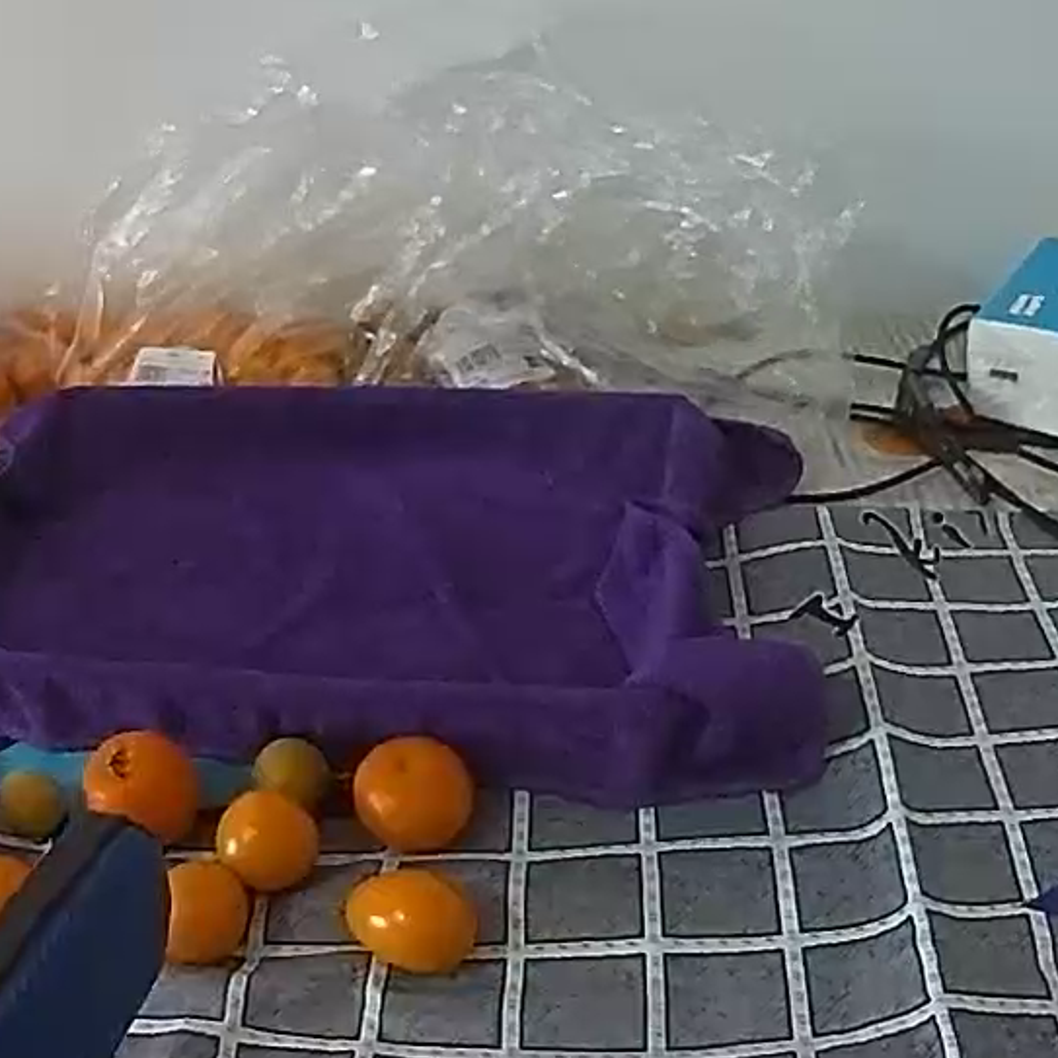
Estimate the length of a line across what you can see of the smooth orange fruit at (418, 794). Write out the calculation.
Actual span ≈ 4.0 cm
Endpoints: (353, 794), (474, 794)
Apparent span = 474 - 353 = 121 px
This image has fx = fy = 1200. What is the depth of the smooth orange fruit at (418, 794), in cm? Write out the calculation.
Distance from the camera = focal length · actual span / apparent span = 1200 · 4.0 / 121 = 39.7 cm
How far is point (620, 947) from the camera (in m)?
0.348
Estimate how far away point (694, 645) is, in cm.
40.8
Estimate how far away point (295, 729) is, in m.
0.399
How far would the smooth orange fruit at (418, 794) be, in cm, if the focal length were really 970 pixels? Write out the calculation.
Distance from the camera = focal length · actual span / apparent span = 970 · 4.0 / 121 = 32.1 cm
